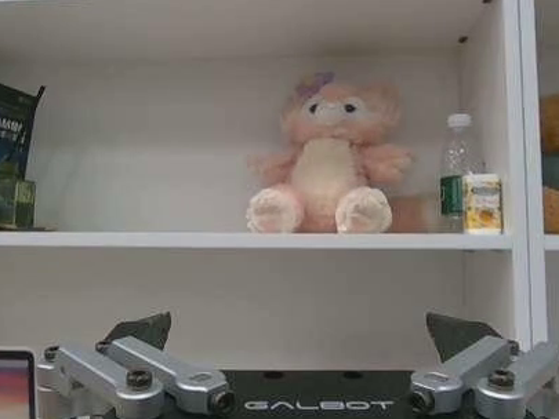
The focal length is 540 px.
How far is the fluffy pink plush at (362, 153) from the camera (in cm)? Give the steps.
True size ≈ 20.2 cm
Opposite edges: (278, 153), (410, 153)
Apparent size = 410 - 278 = 132 px
Depth = focal length * true size / apparent size = 540 * 20.2 / 132 = 82.6 cm
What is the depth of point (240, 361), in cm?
91.0
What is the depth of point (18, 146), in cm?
95.7
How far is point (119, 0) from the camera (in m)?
0.757
